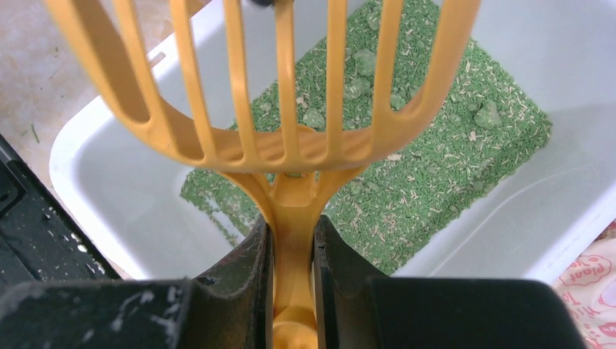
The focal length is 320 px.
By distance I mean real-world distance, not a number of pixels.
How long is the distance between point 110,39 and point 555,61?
37.8 centimetres

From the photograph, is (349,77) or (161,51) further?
(349,77)

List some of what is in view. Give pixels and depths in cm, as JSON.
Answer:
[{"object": "scoop", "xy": [290, 156], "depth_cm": 9.1}]

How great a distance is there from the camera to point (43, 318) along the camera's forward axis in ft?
0.106

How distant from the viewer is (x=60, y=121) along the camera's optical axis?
0.389 m

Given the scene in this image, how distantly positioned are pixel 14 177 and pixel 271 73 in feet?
1.107

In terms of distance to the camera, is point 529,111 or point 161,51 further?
point 529,111

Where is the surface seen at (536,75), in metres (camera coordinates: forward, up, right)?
(0.331, 0.107, 0.244)

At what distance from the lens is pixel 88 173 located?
239 millimetres

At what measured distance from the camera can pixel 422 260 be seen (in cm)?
35.3

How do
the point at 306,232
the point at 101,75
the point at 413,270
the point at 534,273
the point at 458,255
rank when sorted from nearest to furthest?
the point at 101,75 → the point at 306,232 → the point at 534,273 → the point at 458,255 → the point at 413,270

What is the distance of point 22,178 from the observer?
14.87 inches

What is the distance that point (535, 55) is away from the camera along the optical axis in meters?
0.317

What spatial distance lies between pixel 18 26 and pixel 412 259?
0.578 m

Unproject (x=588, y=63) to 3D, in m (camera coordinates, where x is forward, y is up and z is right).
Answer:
(0.283, 0.103, 0.255)

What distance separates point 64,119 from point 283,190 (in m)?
0.409

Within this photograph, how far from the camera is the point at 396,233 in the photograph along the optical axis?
354 millimetres

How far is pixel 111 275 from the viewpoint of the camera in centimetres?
36.0
